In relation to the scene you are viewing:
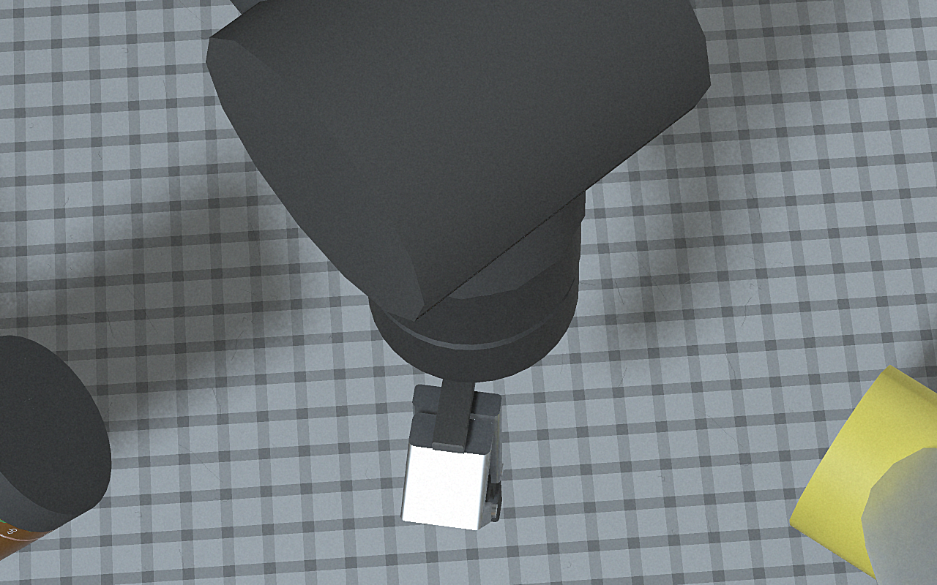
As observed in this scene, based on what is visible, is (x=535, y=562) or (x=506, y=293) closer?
(x=506, y=293)

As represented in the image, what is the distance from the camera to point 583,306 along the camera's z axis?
3.899ft

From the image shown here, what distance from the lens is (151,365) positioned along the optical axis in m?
1.18

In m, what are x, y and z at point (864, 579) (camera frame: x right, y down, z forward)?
(0.166, 0.120, 1.141)

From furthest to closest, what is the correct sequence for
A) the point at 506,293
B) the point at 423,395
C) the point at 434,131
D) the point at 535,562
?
1. the point at 535,562
2. the point at 423,395
3. the point at 506,293
4. the point at 434,131

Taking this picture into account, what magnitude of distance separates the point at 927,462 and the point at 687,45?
1.030 feet

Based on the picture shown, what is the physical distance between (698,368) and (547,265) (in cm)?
36.7

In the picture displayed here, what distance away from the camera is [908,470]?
39.91 inches

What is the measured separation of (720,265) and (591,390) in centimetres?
8.3

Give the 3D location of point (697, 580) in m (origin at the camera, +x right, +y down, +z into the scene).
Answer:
(0.096, 0.121, 1.140)

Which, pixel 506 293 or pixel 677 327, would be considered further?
pixel 677 327

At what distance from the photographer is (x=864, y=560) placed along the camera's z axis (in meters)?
1.05

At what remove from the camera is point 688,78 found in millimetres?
760

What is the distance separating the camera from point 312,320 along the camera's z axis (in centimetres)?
118.5

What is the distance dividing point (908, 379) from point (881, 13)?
0.25 m

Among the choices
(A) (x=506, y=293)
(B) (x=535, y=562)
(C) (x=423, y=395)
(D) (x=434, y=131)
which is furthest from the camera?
(B) (x=535, y=562)

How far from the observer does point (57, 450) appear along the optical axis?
37.01 inches

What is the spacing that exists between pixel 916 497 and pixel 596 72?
0.30 meters

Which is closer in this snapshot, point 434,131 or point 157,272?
point 434,131

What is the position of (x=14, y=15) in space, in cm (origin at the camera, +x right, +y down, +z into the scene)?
(-20.7, -12.6, 124.3)

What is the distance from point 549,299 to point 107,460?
0.649 feet

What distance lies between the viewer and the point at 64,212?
1.20 m

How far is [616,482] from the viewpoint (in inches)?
45.54
